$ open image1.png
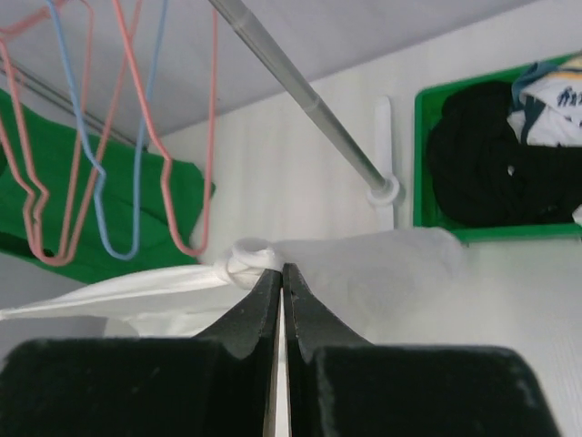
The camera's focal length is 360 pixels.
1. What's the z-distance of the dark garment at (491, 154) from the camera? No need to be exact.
44 cm
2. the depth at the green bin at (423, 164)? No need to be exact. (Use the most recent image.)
51 cm
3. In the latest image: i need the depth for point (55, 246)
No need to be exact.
60 cm
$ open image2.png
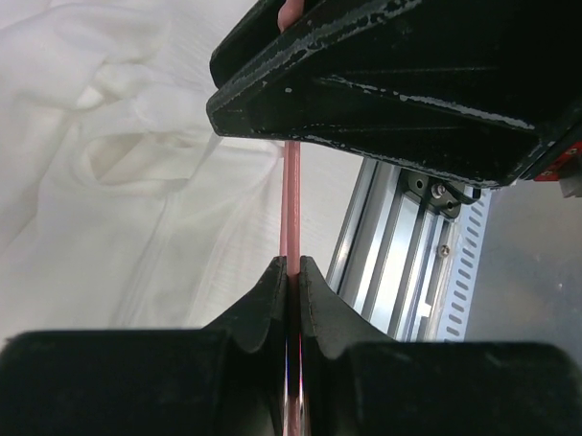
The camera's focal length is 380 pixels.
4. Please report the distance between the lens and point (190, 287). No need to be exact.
22 cm
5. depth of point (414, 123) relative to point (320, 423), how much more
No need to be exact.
4 cm
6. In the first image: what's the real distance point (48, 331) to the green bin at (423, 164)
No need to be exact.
82 cm
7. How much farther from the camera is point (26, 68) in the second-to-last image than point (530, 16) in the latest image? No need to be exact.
73 cm
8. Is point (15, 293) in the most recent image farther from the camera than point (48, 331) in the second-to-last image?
No
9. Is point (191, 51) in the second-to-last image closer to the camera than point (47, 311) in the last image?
No
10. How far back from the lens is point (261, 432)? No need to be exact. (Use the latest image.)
6 cm
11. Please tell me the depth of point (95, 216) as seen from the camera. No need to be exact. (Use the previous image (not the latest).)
68 cm
